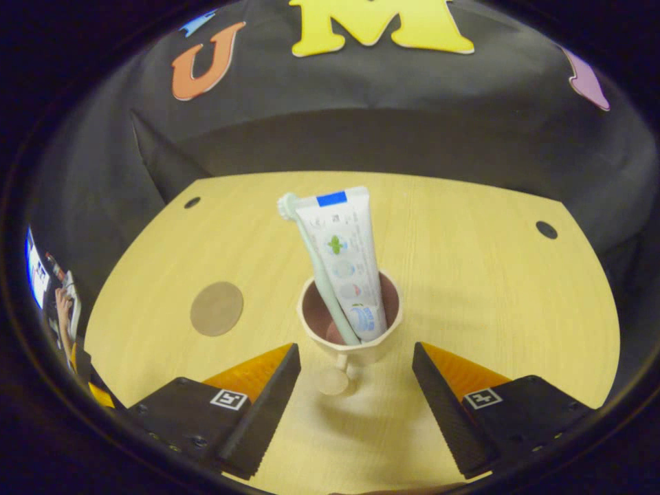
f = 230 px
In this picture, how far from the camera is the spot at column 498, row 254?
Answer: Somewhere near 255 mm.
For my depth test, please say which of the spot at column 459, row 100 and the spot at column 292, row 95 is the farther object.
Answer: The spot at column 292, row 95 is more distant.
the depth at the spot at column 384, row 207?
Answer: Depth: 359 mm.
